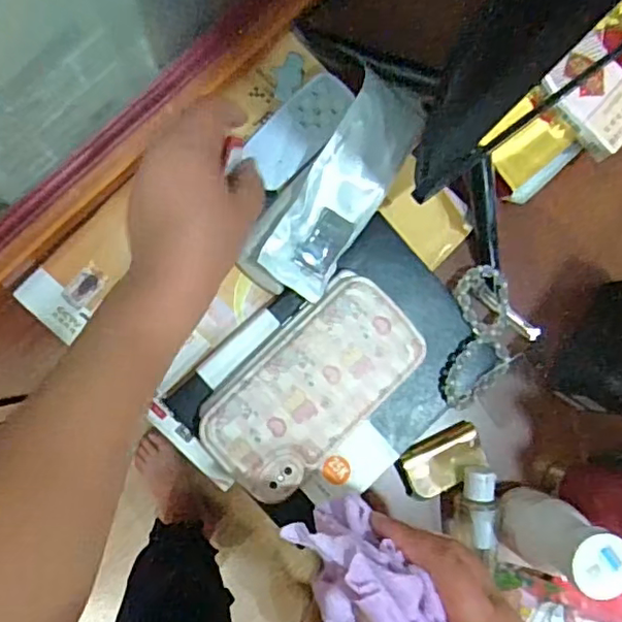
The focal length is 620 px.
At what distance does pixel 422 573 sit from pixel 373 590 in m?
0.033

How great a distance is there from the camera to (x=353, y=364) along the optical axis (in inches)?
16.90

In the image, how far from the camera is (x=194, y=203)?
13.78 inches

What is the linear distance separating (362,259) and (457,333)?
3.55 inches

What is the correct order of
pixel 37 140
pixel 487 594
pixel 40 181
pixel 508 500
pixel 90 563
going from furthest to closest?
pixel 508 500, pixel 40 181, pixel 37 140, pixel 487 594, pixel 90 563

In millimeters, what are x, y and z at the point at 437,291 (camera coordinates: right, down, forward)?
(95, -14, 462)

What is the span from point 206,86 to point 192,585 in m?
0.762

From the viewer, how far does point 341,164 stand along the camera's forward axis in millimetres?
433

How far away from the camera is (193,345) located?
0.448 metres

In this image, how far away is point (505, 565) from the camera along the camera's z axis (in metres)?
0.469

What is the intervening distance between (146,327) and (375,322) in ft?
0.566

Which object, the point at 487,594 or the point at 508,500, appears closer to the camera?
the point at 487,594

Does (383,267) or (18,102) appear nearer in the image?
(18,102)

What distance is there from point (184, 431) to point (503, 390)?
248 mm

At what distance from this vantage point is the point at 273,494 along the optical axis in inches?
16.41

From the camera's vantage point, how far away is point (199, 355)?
446mm

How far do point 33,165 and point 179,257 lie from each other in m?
0.127

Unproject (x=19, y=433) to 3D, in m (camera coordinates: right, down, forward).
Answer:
(-0.134, 0.056, 0.281)

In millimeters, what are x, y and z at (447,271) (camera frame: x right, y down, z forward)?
(107, -31, 484)

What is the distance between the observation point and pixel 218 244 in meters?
0.348

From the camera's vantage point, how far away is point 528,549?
16.24 inches

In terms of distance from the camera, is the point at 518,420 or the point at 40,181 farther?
the point at 518,420

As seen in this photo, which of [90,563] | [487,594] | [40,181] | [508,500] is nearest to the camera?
[90,563]
